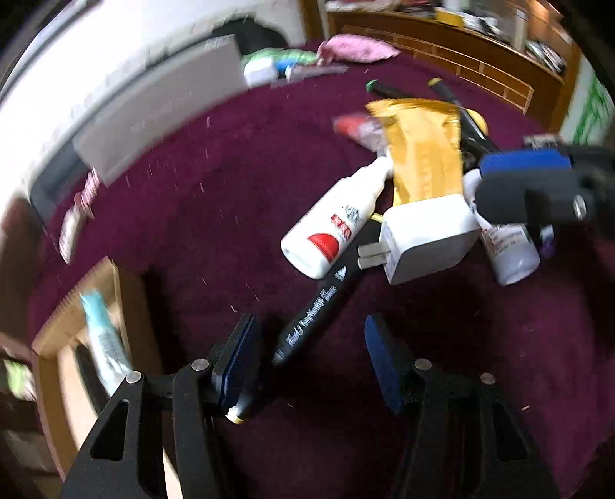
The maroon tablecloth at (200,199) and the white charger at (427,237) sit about 17.9 cm from each other.
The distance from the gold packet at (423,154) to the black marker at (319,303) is 10.1 cm.
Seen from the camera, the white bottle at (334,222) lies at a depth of 12.0 cm.
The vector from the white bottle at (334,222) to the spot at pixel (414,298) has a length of 6.2 cm.
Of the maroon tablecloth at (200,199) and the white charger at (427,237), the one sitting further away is the maroon tablecloth.
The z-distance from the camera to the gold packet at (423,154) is 11.1 cm.
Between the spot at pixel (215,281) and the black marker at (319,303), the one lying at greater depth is the spot at pixel (215,281).
